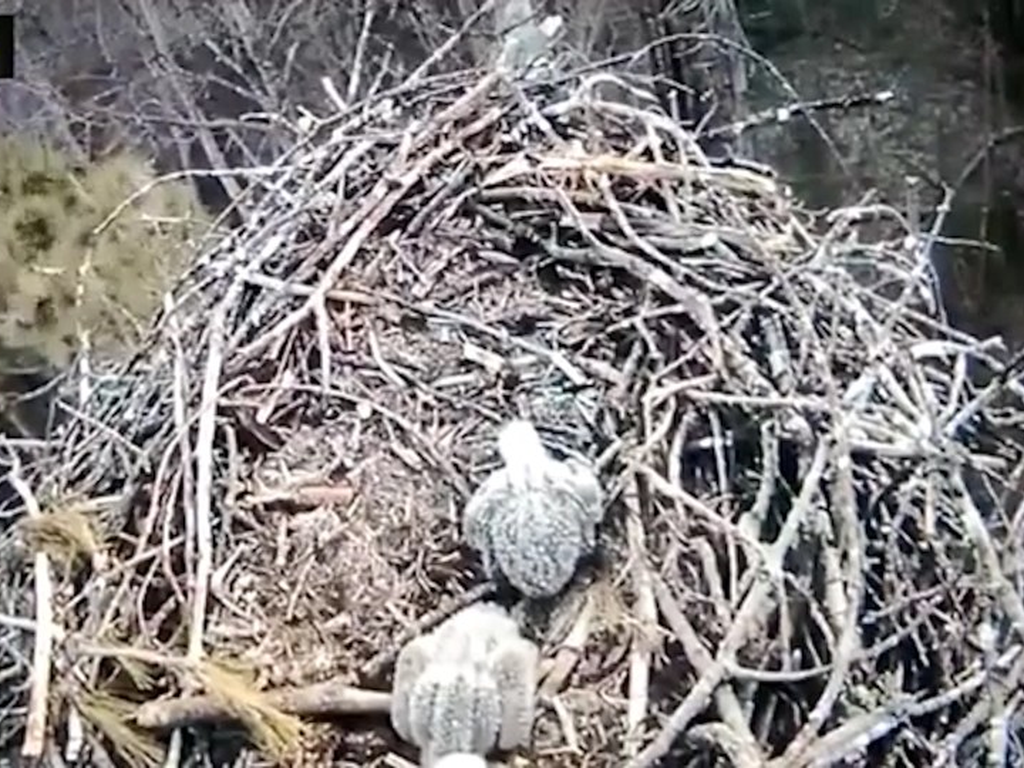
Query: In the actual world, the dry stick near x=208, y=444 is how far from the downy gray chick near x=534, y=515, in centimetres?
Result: 57
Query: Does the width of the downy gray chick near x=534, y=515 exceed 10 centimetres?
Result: yes
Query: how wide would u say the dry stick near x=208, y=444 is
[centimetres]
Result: 3
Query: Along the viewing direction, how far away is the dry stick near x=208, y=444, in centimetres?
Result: 396
